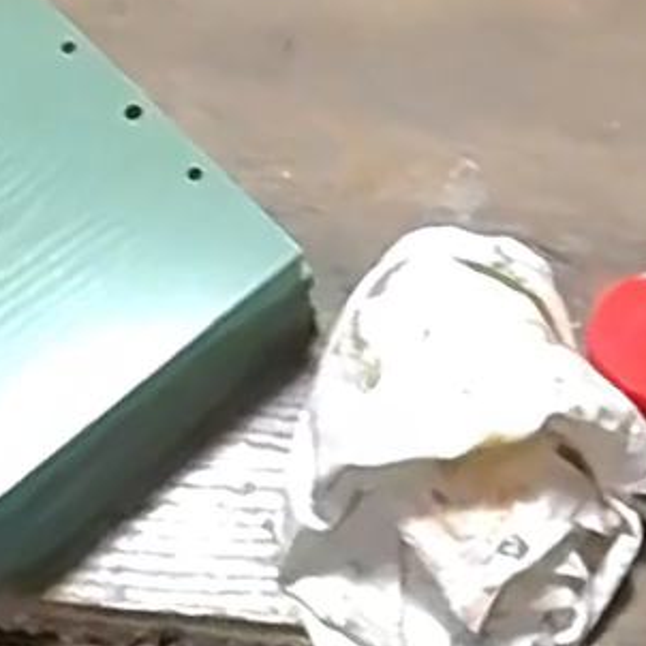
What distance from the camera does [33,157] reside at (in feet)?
1.34

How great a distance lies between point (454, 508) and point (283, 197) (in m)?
0.15

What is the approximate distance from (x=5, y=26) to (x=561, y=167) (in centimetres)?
20.3

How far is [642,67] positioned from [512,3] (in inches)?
2.22

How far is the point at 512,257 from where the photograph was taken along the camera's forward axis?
39.4 cm

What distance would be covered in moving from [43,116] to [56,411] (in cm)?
9.7

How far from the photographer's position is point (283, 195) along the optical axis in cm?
47.3

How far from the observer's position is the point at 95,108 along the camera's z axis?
1.353 ft

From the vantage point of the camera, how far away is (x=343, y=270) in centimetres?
46.4

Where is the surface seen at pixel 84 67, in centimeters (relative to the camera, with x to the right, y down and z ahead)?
(-7.7, -8.3, 42.1)

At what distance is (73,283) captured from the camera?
0.40 metres

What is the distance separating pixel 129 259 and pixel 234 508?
0.09m

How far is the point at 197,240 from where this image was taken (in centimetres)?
39.7

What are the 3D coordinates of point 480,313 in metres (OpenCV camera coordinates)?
(0.045, -0.003, 0.380)

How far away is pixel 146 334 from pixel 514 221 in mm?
151

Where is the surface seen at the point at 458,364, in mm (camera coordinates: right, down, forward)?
(36, 11, 356)

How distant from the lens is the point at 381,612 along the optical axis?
0.40 metres

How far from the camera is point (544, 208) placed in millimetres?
472
